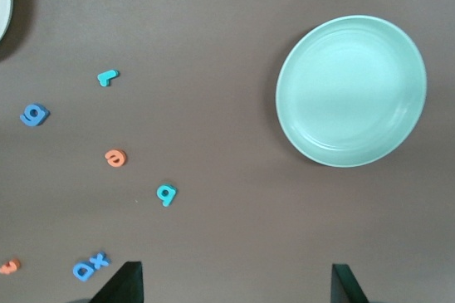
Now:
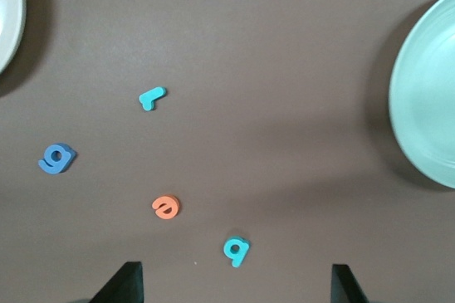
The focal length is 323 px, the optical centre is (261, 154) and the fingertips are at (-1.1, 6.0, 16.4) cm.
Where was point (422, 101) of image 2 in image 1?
[301, 100]
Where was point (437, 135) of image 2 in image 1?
[312, 125]
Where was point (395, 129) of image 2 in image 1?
[280, 118]
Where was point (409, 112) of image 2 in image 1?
[291, 107]
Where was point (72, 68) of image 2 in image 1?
[48, 49]
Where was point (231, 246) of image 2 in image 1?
[162, 190]
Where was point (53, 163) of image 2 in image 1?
[31, 118]
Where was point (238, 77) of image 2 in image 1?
[172, 68]
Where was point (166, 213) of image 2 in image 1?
[115, 162]
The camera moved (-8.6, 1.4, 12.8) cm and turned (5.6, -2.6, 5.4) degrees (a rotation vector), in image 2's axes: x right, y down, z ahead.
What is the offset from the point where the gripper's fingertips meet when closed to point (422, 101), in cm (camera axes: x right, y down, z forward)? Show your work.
Same point in image 1: (301, 100)
Lens distortion: small
Corrected for the turn = (301, 100) rotated by (-5.6, 2.6, -5.4) degrees = (312, 128)
Disparity in x = 312 − 422 = -110 px
Pixels from centre = 312 − 261 = 51 px
Depth = (focal length × move right − pixels from centre × move ahead) ÷ disparity = (323 × (-8.6) − 51 × 12.8) ÷ (-110) = (-2777.8 − 652.8) ÷ (-110) = -3430.6 ÷ (-110) = 31.2 cm
Right of the camera = (x − centre x) × depth ÷ focal length = (422 − 261) × 31.2 ÷ 323 = 15.6 cm
Down from the camera = (y − centre y) × depth ÷ focal length = (101 − 154) × 31.2 ÷ 323 = -5.1 cm
From the fingertips = (right, down, depth) − fingertips = (15.6, -5.1, 31.2) − (-1.1, 6.0, 16.4) = (16.7, -11.1, 14.8) cm
If I closed now, would that point be between the fingertips? no
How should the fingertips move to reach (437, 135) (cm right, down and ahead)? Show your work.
Same point in image 1: (312, 125)
Lens distortion: small
Corrected for the turn = (312, 125) rotated by (-5.6, 2.6, -5.4) degrees = (325, 151)
Disparity in x = 325 − 437 = -112 px
Pixels from centre = 325 − 261 = 64 px
Depth = (focal length × move right − pixels from centre × move ahead) ÷ disparity = (323 × (-8.6) − 64 × 12.8) ÷ (-112) = (-2777.8 − 819.2) ÷ (-112) = -3597 ÷ (-112) = 32.1 cm
Right of the camera ≈ 17.7 cm
Down from the camera ≈ -1.8 cm
From the fingertips = (right, down, depth) − fingertips = (17.7, -1.8, 32.1) − (-1.1, 6.0, 16.4) = (18.8, -7.8, 15.7) cm
If I closed now, would that point be between the fingertips? no
